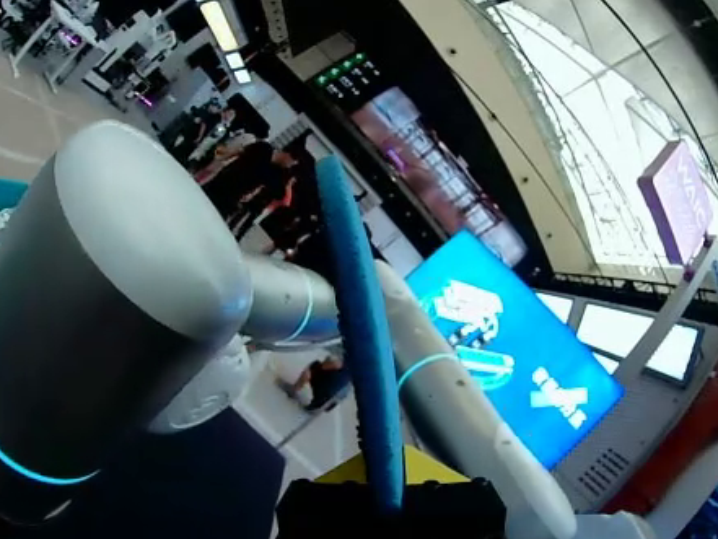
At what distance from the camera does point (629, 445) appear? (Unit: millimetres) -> about 1715 millimetres
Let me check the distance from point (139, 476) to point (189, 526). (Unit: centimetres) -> about 13 centimetres
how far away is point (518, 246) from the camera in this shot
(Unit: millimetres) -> about 6028 millimetres
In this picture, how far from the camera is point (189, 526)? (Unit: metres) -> about 0.45 metres
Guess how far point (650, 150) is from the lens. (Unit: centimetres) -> about 318 centimetres
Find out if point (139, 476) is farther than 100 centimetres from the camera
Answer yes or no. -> no
